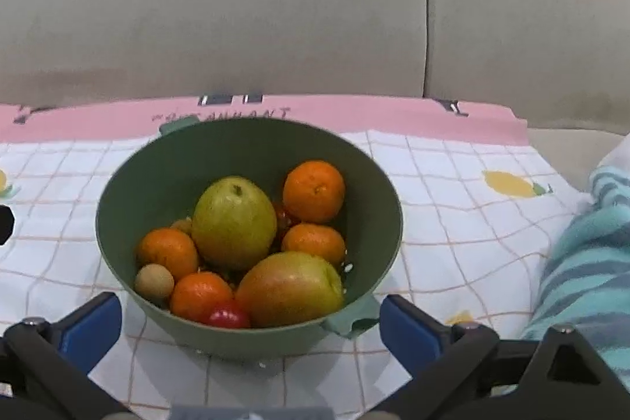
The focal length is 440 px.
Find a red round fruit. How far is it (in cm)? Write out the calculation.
Pixel: (224, 316)
Edges: (209, 314), (248, 314)
Span in pixels = 248 - 209 = 39 px
Real span ≈ 2.3 cm
Distance = focal length × real span / span in pixels = 440 × 2.3 / 39 = 25.9 cm
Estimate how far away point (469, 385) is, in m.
0.069
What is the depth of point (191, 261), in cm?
29.0
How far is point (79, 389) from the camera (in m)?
0.065
